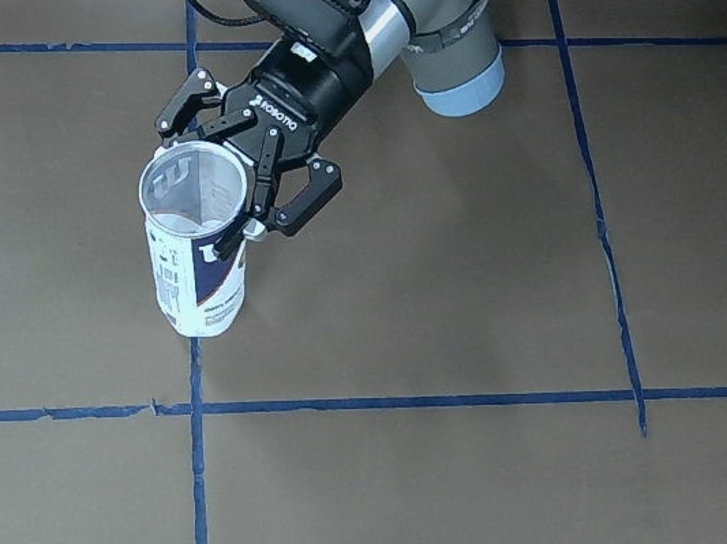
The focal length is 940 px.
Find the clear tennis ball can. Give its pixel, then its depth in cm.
(193, 191), 73.9 cm
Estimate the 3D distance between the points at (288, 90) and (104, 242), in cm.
29.9
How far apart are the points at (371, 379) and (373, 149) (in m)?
0.25
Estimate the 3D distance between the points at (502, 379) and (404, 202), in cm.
20.0
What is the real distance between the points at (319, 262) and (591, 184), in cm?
29.5
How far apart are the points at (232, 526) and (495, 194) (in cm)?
41.9
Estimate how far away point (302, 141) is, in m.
0.68
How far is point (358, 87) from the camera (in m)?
0.69
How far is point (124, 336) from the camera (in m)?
0.86
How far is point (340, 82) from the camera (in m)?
0.68
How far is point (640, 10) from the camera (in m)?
1.05
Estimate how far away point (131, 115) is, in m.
0.96
